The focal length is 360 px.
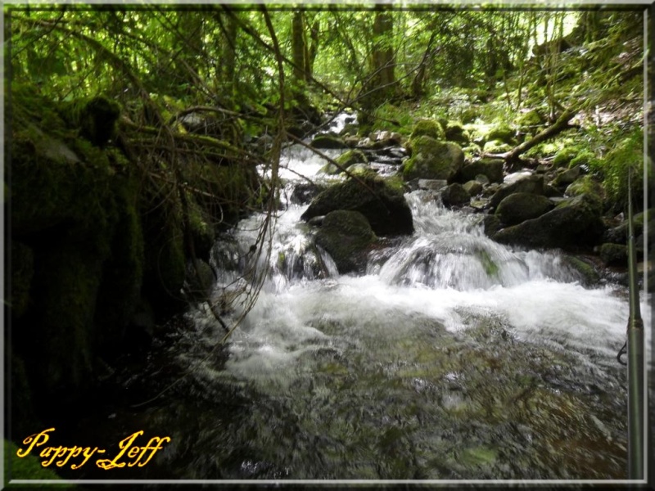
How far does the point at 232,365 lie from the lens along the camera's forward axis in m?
3.18

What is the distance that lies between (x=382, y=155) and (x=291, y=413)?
32.1ft

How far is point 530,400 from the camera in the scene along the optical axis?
8.77 ft

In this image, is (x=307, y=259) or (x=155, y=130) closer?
(x=155, y=130)

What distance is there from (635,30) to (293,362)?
3.68m

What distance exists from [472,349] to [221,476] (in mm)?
2474

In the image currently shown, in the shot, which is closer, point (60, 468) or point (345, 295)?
point (60, 468)

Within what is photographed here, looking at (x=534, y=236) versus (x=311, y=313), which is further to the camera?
(x=534, y=236)

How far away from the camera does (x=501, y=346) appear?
3.53 metres

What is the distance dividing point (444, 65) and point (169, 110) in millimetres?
2874

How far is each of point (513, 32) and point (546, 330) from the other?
3254 mm

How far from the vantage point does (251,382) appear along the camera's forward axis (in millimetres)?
2943

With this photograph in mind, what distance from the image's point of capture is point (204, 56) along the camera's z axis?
2352mm

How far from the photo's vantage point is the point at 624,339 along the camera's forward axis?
366cm

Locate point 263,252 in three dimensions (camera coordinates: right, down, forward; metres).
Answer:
(-0.99, 0.11, 5.58)

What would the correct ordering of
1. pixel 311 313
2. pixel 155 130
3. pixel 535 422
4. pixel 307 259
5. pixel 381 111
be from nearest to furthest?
pixel 535 422 → pixel 155 130 → pixel 381 111 → pixel 311 313 → pixel 307 259

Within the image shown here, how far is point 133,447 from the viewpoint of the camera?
7.22 ft

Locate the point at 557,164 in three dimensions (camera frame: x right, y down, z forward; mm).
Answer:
(5585, -1954, 8750)

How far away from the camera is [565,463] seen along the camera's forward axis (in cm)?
208

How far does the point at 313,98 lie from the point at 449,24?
1.33 metres

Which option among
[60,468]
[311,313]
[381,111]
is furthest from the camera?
[311,313]

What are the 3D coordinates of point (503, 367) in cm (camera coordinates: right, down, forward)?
(154, 107, 314)

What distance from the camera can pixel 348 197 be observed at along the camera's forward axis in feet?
22.6
